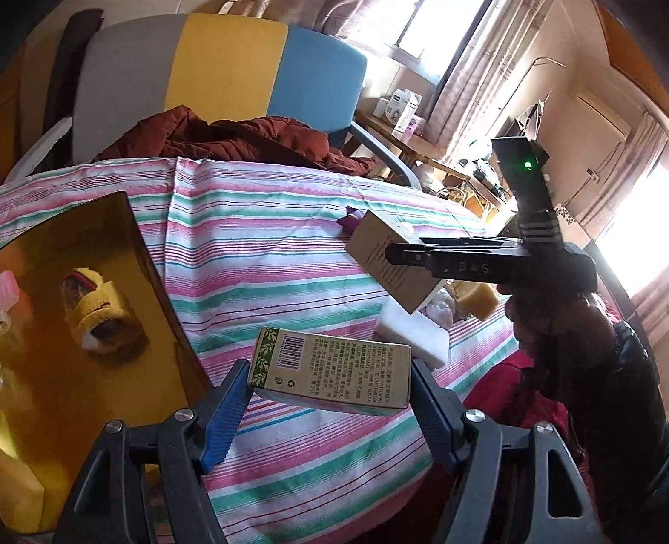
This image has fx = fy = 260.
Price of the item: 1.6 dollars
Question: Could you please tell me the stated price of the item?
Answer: 1.6 dollars

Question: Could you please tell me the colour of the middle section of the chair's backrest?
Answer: Yellow

Question: How far into the scene is the point at (191,130), counting from the camera?
Answer: about 478 mm

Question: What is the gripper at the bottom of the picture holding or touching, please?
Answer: A small box with a barcode

Question: Along the viewing direction, how far away is the green-trimmed carton at (334,369)?
Answer: about 108 mm

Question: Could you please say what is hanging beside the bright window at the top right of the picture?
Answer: It is a curtain.

